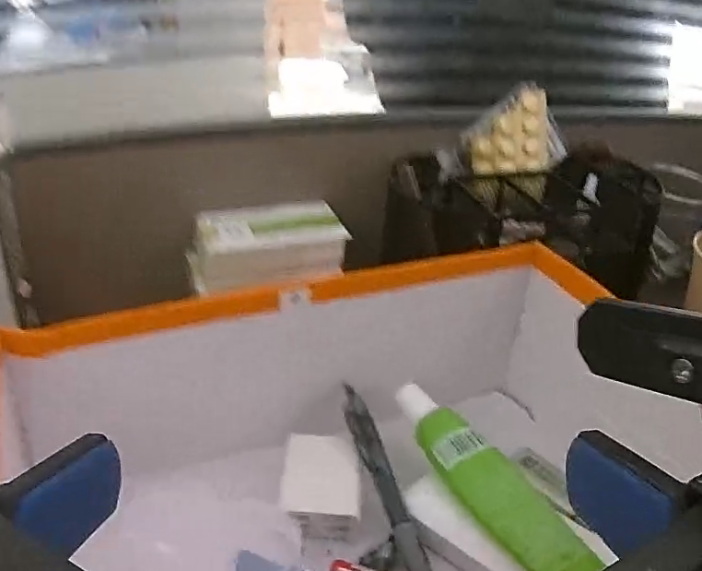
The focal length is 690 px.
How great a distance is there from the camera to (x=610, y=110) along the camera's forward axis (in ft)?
1.784

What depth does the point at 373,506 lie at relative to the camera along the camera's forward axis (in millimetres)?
328

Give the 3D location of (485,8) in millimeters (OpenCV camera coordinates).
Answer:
(98, -200, 465)

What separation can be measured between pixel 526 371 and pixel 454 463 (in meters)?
0.102

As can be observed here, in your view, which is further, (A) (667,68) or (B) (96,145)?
(A) (667,68)

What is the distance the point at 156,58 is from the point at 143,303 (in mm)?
173

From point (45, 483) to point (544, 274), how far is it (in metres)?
0.311

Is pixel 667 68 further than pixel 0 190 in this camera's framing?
Yes

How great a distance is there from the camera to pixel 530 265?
37.6 centimetres

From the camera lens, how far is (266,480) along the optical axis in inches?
13.64

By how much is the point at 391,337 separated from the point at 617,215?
0.226 metres

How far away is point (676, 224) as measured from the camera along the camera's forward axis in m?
0.529

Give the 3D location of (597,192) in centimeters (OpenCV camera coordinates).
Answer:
(18.7, -7.0, 49.7)

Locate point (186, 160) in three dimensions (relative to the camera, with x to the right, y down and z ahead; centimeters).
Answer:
(-10.9, -8.2, 44.1)

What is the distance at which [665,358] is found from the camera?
134 millimetres

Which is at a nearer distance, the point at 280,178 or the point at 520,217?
the point at 520,217

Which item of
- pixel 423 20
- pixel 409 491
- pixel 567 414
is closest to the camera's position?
pixel 409 491

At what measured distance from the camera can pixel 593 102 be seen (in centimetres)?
53.5

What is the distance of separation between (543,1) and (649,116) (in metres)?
0.156

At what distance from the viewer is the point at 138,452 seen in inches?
13.04

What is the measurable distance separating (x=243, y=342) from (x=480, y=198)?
23.4 cm

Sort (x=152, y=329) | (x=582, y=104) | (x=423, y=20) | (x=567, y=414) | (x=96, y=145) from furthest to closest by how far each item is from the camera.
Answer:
1. (x=582, y=104)
2. (x=423, y=20)
3. (x=96, y=145)
4. (x=567, y=414)
5. (x=152, y=329)

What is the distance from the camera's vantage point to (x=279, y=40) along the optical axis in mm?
430
